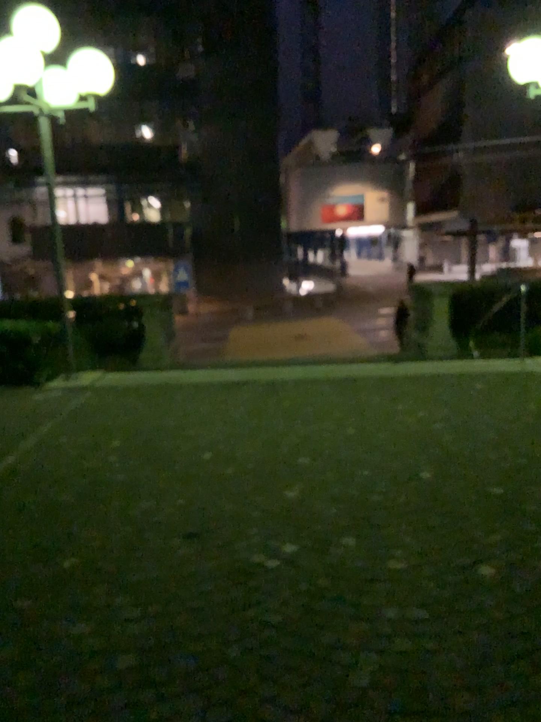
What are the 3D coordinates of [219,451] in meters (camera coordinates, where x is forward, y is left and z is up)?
(4.75, 0.38, -0.76)

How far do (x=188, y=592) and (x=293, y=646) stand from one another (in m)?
0.61

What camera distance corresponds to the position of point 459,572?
9.44ft

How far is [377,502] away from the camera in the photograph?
370 cm

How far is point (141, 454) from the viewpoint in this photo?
4.72m

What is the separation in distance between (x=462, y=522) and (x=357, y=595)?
969 millimetres

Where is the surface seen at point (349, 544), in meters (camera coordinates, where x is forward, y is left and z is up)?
(3.18, -0.42, -0.99)

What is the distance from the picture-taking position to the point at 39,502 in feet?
12.7

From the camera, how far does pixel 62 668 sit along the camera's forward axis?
2320 mm

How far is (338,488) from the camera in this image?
12.9 feet

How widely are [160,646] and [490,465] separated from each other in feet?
8.76

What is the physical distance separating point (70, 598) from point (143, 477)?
149 centimetres

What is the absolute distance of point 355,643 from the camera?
2.39 metres

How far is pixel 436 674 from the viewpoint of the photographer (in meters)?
2.20

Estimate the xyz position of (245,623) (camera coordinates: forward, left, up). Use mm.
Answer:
(2535, 100, -1119)

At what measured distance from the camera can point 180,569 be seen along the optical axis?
9.80 feet
